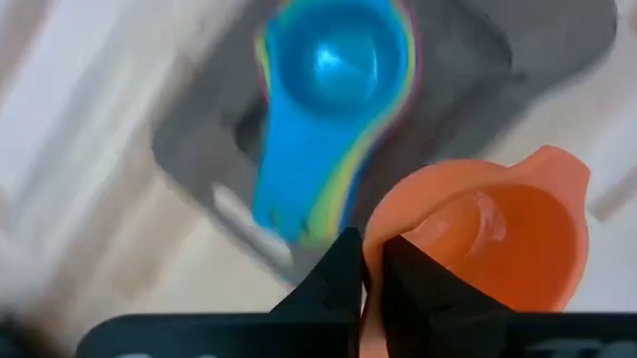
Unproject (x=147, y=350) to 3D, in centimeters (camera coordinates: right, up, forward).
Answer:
(-1.8, -1.8, 3.7)

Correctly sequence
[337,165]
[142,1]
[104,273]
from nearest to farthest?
[337,165]
[142,1]
[104,273]

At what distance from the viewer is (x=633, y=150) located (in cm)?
22.5

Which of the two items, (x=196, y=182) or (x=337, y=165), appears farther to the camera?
(x=196, y=182)

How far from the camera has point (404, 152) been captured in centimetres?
24.7

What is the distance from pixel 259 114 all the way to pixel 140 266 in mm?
159

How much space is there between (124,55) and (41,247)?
17.6 cm

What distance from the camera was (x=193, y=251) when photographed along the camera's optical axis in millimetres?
283

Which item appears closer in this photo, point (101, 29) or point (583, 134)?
point (583, 134)

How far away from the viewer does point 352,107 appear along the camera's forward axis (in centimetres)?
19.6

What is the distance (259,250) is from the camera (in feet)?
0.901

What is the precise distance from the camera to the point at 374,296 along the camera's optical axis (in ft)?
0.302

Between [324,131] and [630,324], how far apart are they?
16.5 cm

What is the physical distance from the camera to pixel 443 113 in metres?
0.239

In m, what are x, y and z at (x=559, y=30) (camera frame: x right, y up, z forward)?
(0.157, 0.097, 0.221)

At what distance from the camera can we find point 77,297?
0.305 meters

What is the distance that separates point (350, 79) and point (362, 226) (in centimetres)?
11.0
